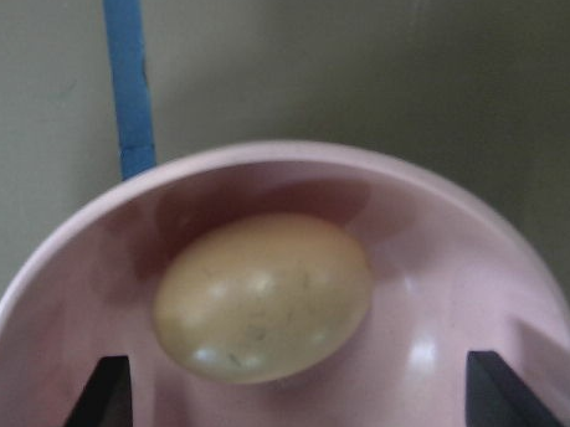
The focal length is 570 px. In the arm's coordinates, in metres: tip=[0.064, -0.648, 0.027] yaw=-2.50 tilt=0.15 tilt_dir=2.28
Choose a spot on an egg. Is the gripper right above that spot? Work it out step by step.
Egg: pixel (263, 297)
Where the gripper would land: (293, 369)
Error right in the image: about -0.008 m
Error up in the image: about 0.027 m
Image right, in the arm's axes = (cos(yaw), sin(yaw)) = (cos(-2.50), sin(-2.50)) = (-0.801, -0.598)
Image up, in the arm's axes = (-sin(yaw), cos(yaw)) = (0.598, -0.801)
Move = error right * image right + error up * image up = -0.008 * (-0.801, -0.598) + 0.027 * (0.598, -0.801) = (0.023, -0.017) m
Goal = tip + move = (0.064, -0.648) + (0.023, -0.017) = (0.087, -0.665) m
Distance to move = sqrt(0.023^2 + (-0.017)^2) = 0.029 m
Lined up (within 0.02 m)? 0.029 >= 0.02, so no
